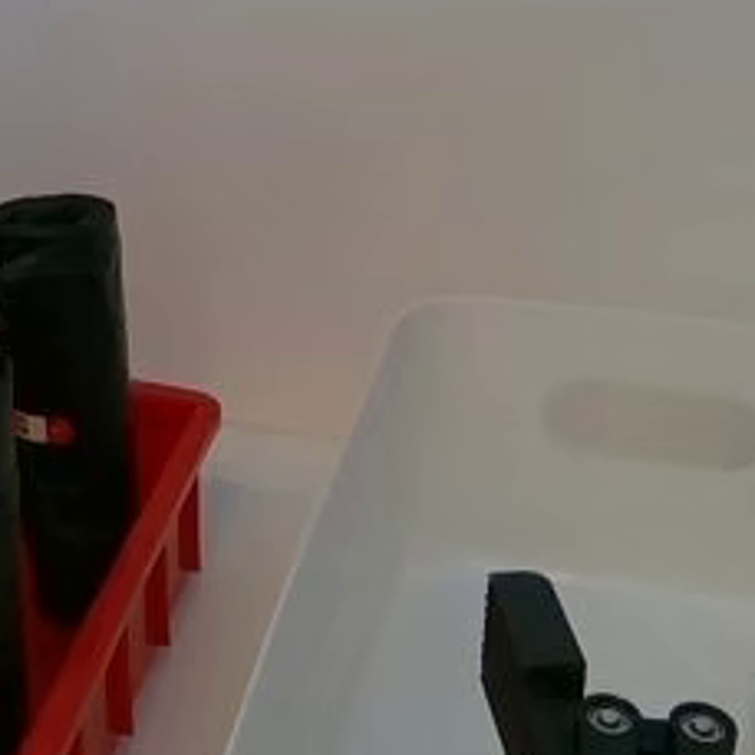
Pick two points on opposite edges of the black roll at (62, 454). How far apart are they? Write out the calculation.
Real size ≈ 15.7 cm
Edges: (46, 196), (73, 617)
Apparent size = √((73 − 46)² + (617 − 196)²) = 422 px
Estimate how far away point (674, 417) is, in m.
0.48
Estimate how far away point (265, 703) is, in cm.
30.7
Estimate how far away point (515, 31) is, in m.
0.53
